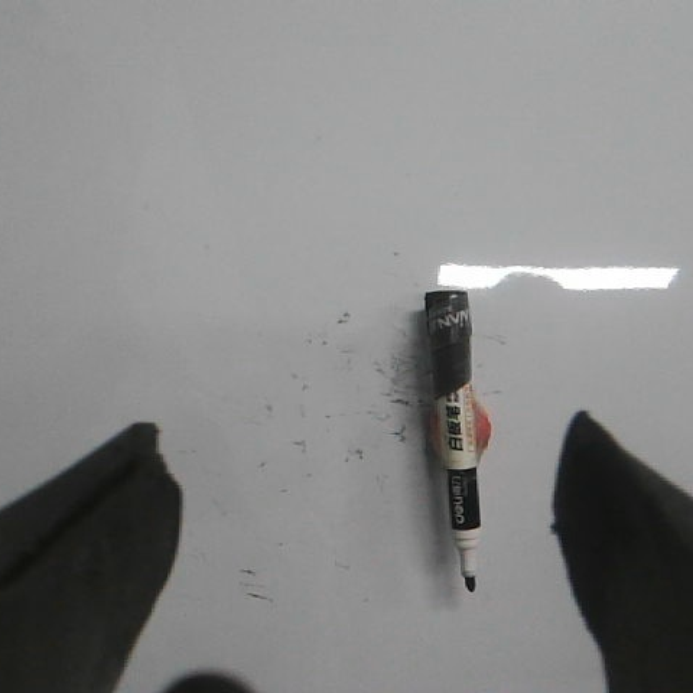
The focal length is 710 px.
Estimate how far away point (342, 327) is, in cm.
35.5
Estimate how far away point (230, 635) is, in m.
0.360
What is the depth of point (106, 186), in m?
0.356
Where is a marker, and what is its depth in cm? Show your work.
Location: (459, 415)
Endpoints: (451, 292), (474, 588)
Span in pixels = √((474 − 451)² + (588 − 292)²) = 297 px
Actual span ≈ 13.9 cm
Depth = focal length × actual span / span in pixels = 710 × 13.9 / 297 = 33.2 cm
